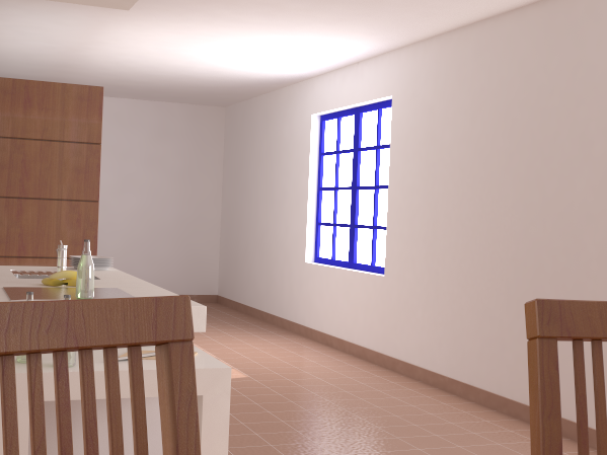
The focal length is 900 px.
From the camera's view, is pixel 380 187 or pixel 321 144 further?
pixel 321 144

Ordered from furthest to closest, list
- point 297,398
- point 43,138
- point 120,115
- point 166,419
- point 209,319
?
1. point 120,115
2. point 209,319
3. point 43,138
4. point 297,398
5. point 166,419

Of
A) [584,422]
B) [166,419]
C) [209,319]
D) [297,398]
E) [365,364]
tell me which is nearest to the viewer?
[166,419]

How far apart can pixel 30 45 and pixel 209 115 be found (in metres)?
3.96

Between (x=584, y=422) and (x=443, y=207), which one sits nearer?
(x=584, y=422)

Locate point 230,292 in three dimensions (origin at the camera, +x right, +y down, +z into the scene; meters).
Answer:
(-0.89, 0.79, 10.99)

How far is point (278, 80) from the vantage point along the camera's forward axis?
354 inches

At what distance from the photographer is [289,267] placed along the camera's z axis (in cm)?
912

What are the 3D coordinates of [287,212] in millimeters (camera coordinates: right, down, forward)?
(-166, -156, 9231)

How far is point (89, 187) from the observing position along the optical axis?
6262 mm

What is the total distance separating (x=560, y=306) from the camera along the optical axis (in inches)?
50.7

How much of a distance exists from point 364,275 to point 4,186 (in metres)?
2.95

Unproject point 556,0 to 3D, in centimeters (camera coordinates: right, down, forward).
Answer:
(147, -131, 518)

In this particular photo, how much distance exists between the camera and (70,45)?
296 inches

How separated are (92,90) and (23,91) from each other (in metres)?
0.46

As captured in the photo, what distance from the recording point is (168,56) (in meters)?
7.84

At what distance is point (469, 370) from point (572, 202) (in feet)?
4.84

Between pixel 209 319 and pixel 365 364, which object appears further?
pixel 209 319

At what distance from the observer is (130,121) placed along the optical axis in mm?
11051

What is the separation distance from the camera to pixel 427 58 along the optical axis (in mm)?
6592

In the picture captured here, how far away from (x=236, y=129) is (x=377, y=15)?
5.25m

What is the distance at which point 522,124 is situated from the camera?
545 cm

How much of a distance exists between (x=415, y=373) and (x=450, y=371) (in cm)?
47
